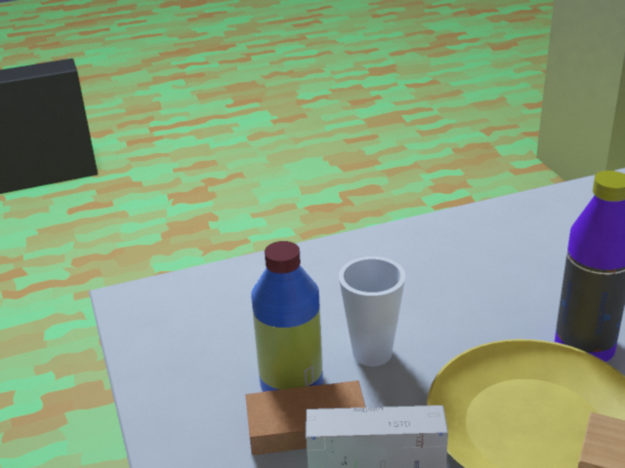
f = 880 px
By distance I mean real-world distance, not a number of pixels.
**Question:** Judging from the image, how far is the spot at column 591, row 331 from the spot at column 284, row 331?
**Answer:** Approx. 28.0 centimetres

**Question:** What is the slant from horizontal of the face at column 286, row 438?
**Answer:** Approx. 88 degrees

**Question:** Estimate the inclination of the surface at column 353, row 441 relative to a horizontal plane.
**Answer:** Approx. 89 degrees

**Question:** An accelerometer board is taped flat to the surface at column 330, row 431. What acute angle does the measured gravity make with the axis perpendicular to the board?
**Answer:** Approx. 2 degrees

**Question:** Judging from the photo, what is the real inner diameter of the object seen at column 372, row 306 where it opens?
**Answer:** Approx. 5.2 centimetres

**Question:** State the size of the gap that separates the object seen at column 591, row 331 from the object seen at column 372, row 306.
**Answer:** Approx. 14.5 centimetres

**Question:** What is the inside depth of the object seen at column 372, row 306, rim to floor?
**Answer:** Approx. 8.8 centimetres

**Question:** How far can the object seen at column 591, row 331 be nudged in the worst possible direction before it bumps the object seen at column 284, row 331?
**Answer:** Approx. 22.4 centimetres

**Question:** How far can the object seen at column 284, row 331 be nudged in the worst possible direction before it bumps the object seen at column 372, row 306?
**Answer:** Approx. 2.4 centimetres

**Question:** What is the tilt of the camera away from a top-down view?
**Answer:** Approx. 57 degrees

